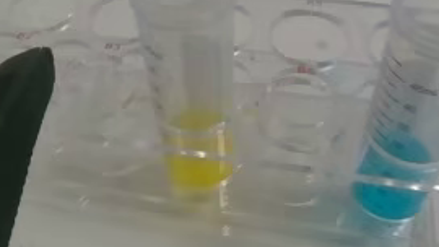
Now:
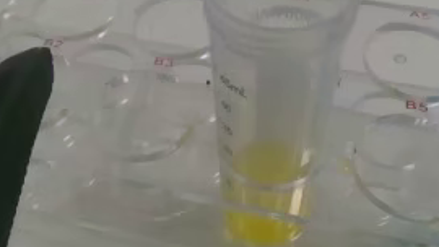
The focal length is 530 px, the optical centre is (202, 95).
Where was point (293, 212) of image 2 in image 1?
[218, 159]
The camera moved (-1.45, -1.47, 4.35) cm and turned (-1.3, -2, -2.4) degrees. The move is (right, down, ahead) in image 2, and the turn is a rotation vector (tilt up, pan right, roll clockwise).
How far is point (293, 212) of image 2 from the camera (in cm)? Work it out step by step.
Match in image 1: (218, 159)
Lens distortion: small
With the camera's turn undone = (218, 159) rotated by (1.3, 2, 2.4) degrees = (234, 148)
Disparity in y = 148 - 212 = -64 px
Pixels from centre = 148 - 95 = 53 px
Depth = (focal length * move down - pixels from centre * move ahead) / disparity = (530 * (-1.47) - 53 * 4.35) / (-64) = (-779.1 - 230.55) / (-64) = -1009.65 / (-64) = 15.8 cm
